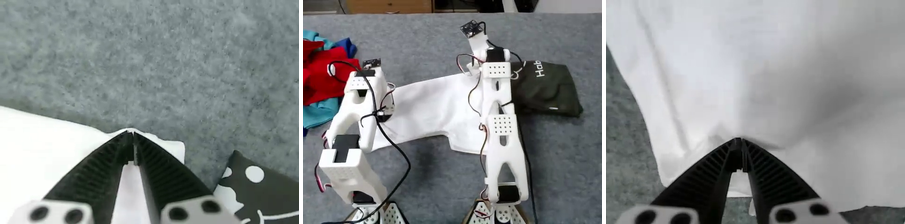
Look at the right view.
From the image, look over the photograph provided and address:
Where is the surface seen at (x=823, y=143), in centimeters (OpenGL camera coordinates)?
(5.0, -2.3, -14.7)

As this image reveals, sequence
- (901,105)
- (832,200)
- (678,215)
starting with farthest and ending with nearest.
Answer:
(832,200), (901,105), (678,215)

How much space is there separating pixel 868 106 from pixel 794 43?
6.3 cm

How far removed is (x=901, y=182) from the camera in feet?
0.522

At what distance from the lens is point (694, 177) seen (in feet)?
0.307

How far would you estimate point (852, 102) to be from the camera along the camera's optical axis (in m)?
0.131

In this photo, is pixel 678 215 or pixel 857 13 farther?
pixel 857 13

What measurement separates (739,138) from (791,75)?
0.050 metres

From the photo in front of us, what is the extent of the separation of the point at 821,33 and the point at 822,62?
0.62 inches

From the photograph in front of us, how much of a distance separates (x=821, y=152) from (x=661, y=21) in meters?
0.129

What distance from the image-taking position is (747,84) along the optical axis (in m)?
0.126

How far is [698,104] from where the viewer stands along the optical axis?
13.3 cm

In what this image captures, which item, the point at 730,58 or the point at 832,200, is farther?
the point at 832,200

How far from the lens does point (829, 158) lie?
0.153 metres

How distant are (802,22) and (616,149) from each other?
147 mm

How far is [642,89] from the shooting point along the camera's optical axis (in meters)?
0.128

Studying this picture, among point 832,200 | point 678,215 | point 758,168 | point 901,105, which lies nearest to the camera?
point 678,215

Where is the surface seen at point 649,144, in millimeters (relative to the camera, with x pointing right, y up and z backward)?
(-70, -25, -149)

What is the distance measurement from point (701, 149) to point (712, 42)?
0.247 ft

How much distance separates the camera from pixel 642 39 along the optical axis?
4.48 inches

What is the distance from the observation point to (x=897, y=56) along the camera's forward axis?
0.387ft

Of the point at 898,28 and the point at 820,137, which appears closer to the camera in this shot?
the point at 898,28

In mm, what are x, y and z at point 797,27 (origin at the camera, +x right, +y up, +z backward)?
(25, 43, -112)
